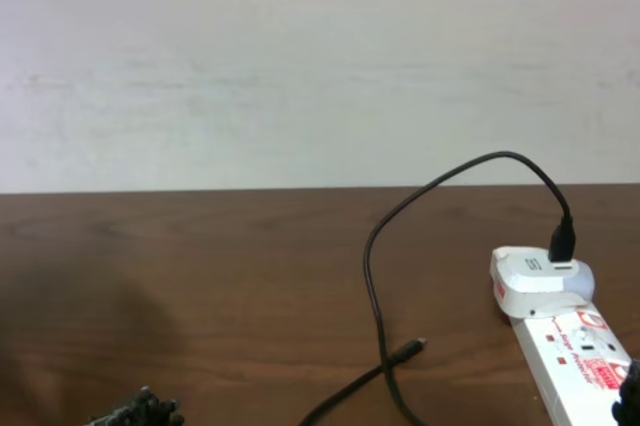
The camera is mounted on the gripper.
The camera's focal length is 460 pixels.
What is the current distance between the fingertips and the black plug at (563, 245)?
Something like 11.2 in.
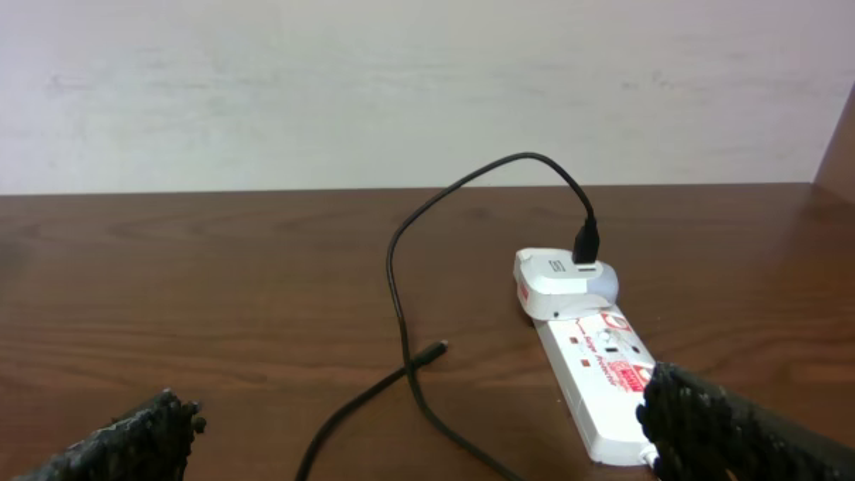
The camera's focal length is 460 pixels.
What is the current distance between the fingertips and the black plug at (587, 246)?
Something like 11.2 in.
